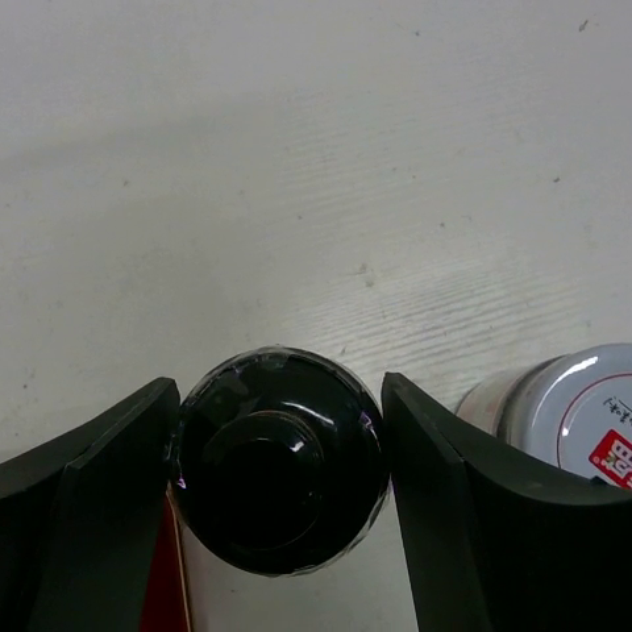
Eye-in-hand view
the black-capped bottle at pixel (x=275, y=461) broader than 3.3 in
no
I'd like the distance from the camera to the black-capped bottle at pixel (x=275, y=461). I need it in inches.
The black-capped bottle at pixel (x=275, y=461) sits about 3.8 in away.
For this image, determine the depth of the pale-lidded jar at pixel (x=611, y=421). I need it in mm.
About 140 mm.
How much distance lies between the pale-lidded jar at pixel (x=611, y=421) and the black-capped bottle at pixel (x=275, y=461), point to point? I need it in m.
Somewhere around 0.100 m.
